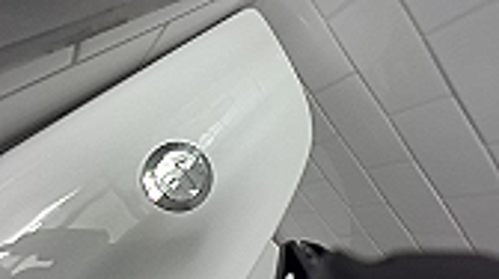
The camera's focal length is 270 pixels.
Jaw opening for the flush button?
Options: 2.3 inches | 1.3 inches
2.3 inches
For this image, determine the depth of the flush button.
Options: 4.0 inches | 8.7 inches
8.7 inches
